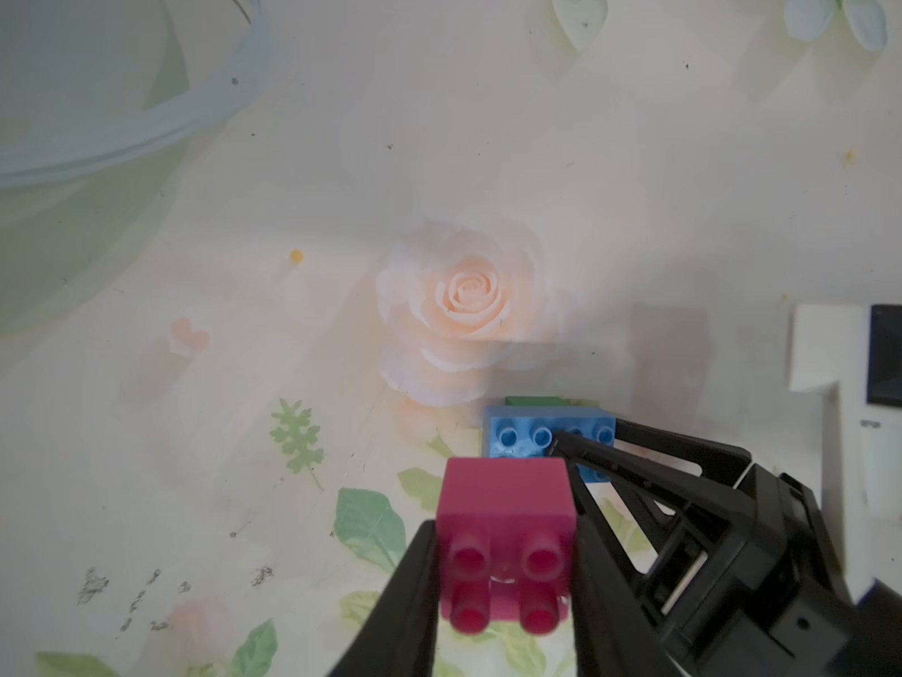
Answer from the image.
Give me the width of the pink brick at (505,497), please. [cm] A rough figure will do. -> 3 centimetres.
